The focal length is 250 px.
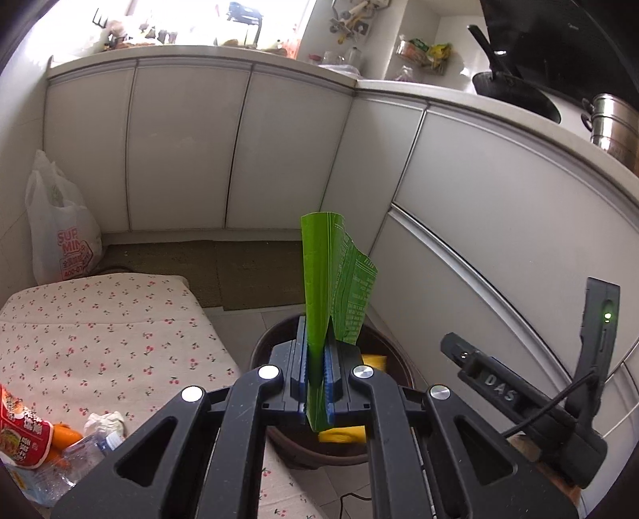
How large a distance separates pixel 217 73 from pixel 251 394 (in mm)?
865

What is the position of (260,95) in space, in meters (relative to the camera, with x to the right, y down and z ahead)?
(-0.180, -0.564, 0.668)

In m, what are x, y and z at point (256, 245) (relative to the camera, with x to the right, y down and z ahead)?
(-0.251, -0.082, 1.037)

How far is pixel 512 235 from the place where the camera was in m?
0.363

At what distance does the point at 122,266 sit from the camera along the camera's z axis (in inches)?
27.96

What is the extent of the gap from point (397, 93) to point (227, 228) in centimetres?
79.8

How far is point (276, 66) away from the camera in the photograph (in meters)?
0.609

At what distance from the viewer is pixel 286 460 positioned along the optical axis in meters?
0.249

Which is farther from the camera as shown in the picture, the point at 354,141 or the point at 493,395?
the point at 354,141

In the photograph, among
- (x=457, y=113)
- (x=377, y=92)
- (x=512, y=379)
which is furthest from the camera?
(x=377, y=92)

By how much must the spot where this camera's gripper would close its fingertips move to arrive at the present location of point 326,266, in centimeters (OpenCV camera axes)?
(0.5, -3.4, -3.6)

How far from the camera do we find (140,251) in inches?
31.45

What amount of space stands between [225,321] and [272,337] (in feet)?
1.291

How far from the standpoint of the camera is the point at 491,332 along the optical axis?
1.326ft

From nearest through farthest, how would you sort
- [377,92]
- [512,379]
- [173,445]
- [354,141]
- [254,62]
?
1. [173,445]
2. [512,379]
3. [254,62]
4. [377,92]
5. [354,141]

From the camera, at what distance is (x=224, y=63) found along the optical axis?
547 millimetres

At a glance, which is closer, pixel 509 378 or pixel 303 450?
pixel 509 378

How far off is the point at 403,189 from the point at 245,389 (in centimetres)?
66.7

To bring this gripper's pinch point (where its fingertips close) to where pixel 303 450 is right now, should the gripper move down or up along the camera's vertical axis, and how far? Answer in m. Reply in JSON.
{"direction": "down", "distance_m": 0.174}

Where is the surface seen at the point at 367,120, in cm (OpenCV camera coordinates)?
(18.1, -49.7, 73.1)

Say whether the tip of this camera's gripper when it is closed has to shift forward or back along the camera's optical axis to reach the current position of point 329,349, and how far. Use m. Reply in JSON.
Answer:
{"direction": "back", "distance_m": 0.037}

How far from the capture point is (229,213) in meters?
0.905

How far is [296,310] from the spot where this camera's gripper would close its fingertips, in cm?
69.0

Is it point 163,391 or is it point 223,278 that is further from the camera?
point 223,278

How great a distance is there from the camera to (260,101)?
683 mm

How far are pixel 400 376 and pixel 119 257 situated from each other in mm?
1001

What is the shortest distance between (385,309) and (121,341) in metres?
0.670
